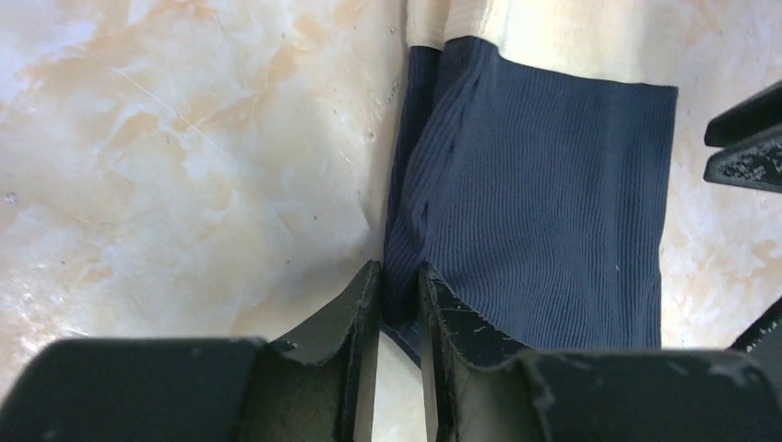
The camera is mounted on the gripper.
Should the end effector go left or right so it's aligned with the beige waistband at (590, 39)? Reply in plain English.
I'm going with right.
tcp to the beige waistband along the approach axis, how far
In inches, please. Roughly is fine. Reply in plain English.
Around 4 inches forward.
